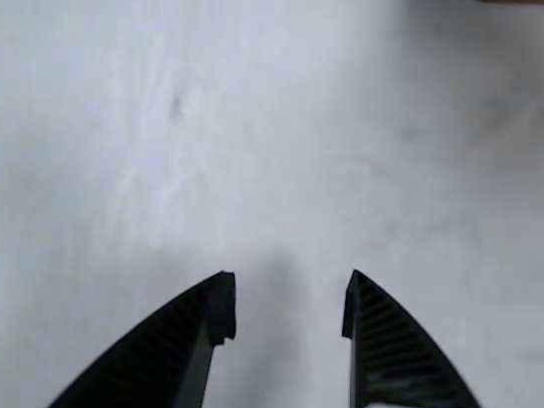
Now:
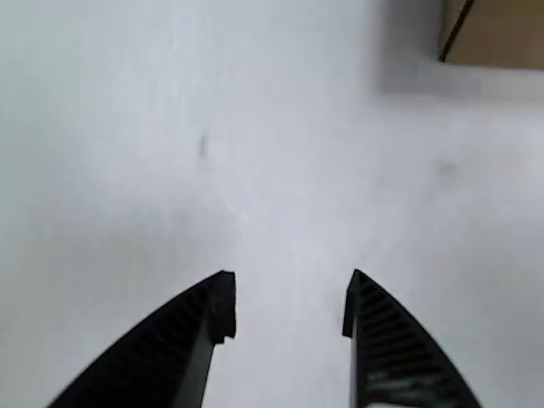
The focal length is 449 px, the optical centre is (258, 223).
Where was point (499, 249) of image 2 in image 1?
out of view
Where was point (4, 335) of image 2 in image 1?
out of view
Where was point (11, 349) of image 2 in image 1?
out of view
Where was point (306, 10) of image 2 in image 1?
out of view
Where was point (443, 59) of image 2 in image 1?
out of view
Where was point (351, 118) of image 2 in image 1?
[367, 67]
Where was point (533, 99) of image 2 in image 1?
out of view
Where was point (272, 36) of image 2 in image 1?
out of view
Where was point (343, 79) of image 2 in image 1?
[356, 21]
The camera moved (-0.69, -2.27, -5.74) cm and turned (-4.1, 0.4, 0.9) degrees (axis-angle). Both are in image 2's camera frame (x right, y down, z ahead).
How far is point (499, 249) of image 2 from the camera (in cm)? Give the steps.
Same point in image 1: out of view, so can't triangulate
Depth ≈ 21.0 cm
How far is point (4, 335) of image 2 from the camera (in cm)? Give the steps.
Same point in image 1: out of view, so can't triangulate
Depth ≈ 22.8 cm
